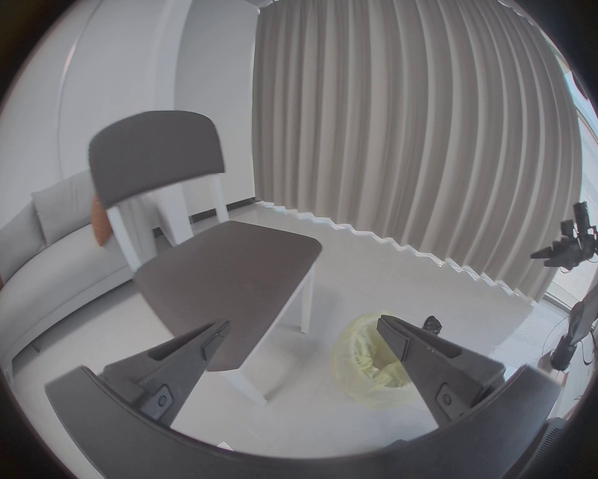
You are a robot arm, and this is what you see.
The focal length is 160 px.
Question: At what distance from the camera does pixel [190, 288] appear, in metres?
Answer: 0.266 metres.

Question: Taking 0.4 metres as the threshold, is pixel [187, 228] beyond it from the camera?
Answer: Yes.

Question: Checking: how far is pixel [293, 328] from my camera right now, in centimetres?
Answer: 65.7 centimetres.

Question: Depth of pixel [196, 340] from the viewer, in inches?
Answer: 2.5 inches.

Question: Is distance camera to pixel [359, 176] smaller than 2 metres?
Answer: Yes.

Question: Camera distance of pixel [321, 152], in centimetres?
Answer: 138.6 centimetres.

